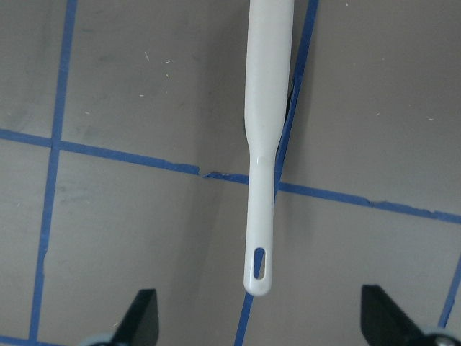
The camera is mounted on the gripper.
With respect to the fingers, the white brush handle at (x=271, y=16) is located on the right.
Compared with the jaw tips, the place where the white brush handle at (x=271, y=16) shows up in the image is higher.
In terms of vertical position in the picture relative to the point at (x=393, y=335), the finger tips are further up.
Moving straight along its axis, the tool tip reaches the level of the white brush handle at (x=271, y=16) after 149mm.
